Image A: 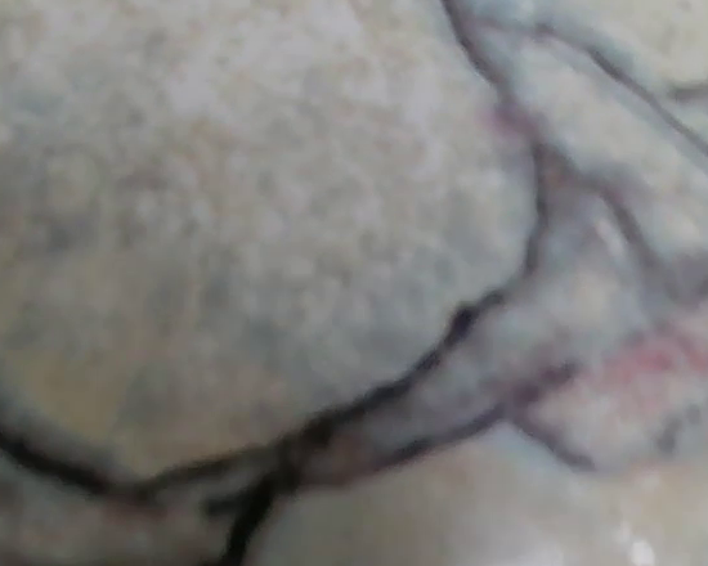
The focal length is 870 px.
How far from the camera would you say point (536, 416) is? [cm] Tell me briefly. Looking through the camera, point (536, 416) is about 10.4 cm away.
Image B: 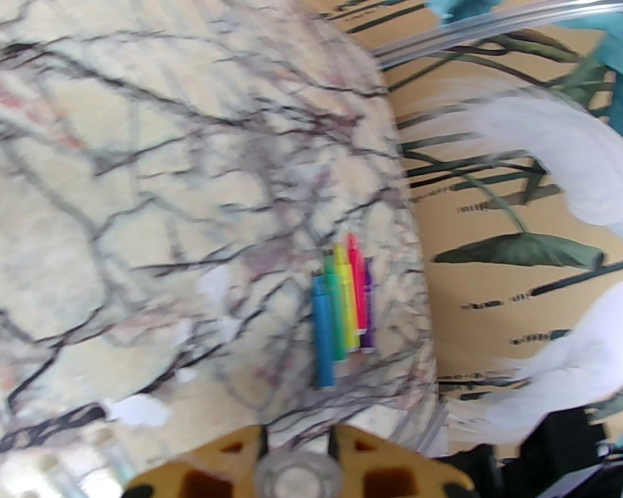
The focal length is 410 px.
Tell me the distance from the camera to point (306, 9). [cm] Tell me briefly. The camera depth at point (306, 9) is 51.8 cm.
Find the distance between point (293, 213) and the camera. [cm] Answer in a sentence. In this image, the depth of point (293, 213) is roughly 40.3 cm.
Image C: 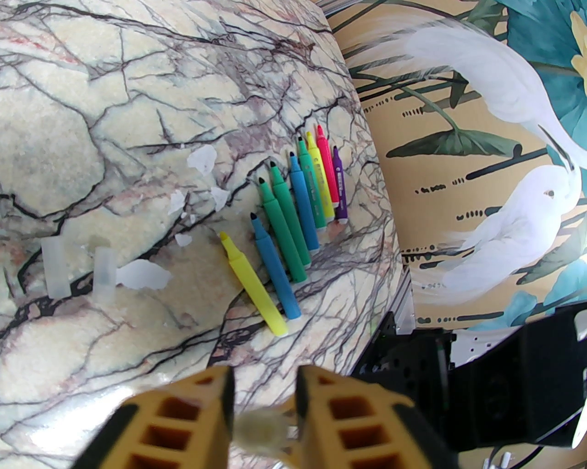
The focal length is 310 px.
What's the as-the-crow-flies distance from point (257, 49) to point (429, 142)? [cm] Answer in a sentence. The direct distance between point (257, 49) and point (429, 142) works out to 48.4 cm.
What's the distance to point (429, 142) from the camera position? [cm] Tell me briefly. Point (429, 142) lies at roughly 62.8 cm from the camera.
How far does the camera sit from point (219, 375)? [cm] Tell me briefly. In camera coordinates, point (219, 375) has a depth of 8.0 cm.
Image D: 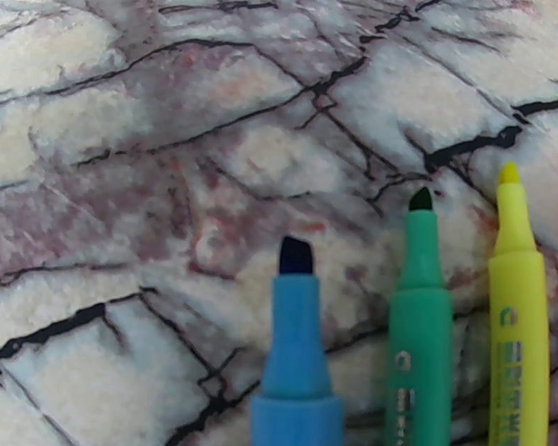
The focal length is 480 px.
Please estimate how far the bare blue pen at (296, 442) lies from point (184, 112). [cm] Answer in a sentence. In the real scene, the bare blue pen at (296, 442) and point (184, 112) are separated by 9.4 cm, point to point.
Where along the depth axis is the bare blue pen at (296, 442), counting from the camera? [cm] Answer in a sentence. The range from the camera to the bare blue pen at (296, 442) is 6.3 cm.
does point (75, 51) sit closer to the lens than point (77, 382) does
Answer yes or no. no
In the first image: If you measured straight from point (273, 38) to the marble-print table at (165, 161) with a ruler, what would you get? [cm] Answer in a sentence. As the crow flies, point (273, 38) to the marble-print table at (165, 161) is 1.8 cm.
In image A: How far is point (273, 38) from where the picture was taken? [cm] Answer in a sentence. By my estimate, point (273, 38) is 9.4 cm from the camera.
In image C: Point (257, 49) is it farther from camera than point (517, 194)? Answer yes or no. no
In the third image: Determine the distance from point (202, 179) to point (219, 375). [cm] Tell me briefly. From point (202, 179) to point (219, 375) it is 19.8 cm.
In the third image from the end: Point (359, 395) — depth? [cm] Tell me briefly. Point (359, 395) has a depth from the camera of 46.3 cm.
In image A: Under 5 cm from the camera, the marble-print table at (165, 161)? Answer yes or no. no
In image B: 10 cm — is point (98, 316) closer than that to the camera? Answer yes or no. no
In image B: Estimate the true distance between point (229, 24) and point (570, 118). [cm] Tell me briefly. The 3D distance between point (229, 24) and point (570, 118) comes to 63.1 cm.
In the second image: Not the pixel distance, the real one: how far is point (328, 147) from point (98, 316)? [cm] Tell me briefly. The Euclidean distance from point (328, 147) to point (98, 316) measures 35.4 cm.
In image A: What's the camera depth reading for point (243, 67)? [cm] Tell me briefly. The depth of point (243, 67) is 9.4 cm.
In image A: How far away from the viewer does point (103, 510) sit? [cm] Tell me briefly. Point (103, 510) sits 9.6 cm from the camera.
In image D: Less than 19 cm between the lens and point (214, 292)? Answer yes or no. yes
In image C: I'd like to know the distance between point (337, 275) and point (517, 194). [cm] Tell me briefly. Point (337, 275) and point (517, 194) are 52.8 cm apart.
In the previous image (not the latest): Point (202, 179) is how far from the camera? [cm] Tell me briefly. Point (202, 179) lies at roughly 25.6 cm from the camera.
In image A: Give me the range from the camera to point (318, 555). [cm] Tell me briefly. Measured from the camera, point (318, 555) is 10.1 cm away.
